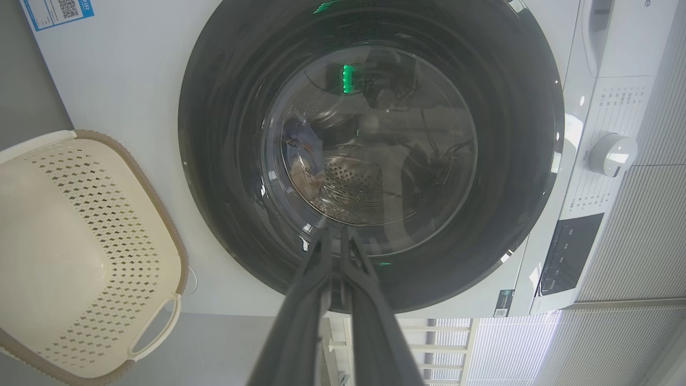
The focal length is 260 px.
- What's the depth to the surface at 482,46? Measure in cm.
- 26.6 centimetres.
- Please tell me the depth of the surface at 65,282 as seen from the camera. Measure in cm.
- 36.9 centimetres.
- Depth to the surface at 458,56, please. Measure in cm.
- 28.2 centimetres.
